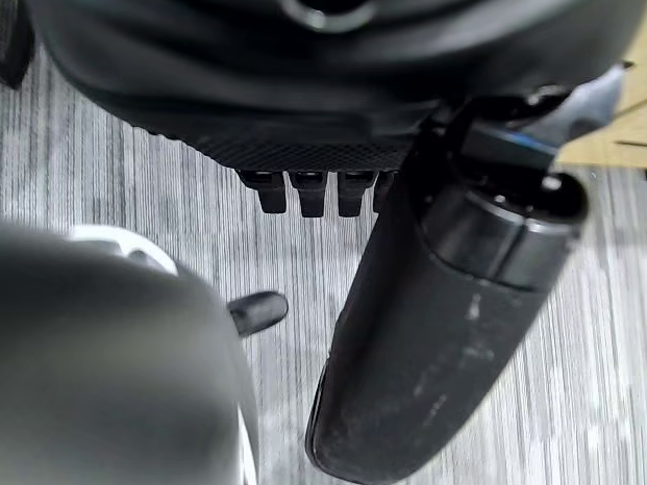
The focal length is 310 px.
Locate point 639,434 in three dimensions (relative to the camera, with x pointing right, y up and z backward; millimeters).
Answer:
(834, -506, -763)

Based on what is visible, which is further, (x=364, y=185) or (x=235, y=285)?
(x=235, y=285)

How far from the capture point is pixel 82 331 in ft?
0.305

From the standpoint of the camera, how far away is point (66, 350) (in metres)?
0.085

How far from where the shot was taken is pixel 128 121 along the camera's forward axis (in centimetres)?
6.5

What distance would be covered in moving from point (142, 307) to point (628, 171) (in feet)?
3.955

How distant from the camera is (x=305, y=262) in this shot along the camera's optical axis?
62.3 cm

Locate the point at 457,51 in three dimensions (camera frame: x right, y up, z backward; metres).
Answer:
(0.018, 0.025, -0.043)

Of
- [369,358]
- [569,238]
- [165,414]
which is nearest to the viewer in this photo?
[569,238]

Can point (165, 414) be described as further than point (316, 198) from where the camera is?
No

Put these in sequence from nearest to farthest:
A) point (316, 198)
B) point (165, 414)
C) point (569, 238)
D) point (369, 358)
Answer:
point (569, 238) < point (369, 358) < point (165, 414) < point (316, 198)

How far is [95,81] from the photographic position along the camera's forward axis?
5.3cm

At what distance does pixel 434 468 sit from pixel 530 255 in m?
0.786

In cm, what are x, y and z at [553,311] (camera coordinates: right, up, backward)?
(56.2, -16.9, -74.0)

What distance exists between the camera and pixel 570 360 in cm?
74.0

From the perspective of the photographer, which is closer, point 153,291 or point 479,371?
point 479,371

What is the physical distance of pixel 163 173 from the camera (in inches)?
23.30

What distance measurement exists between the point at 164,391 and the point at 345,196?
0.098 m

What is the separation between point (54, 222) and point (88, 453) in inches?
24.56

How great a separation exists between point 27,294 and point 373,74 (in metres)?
0.108

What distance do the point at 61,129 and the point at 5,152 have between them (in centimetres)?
9.3

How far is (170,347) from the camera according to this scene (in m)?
0.115

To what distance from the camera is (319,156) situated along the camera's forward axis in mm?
77
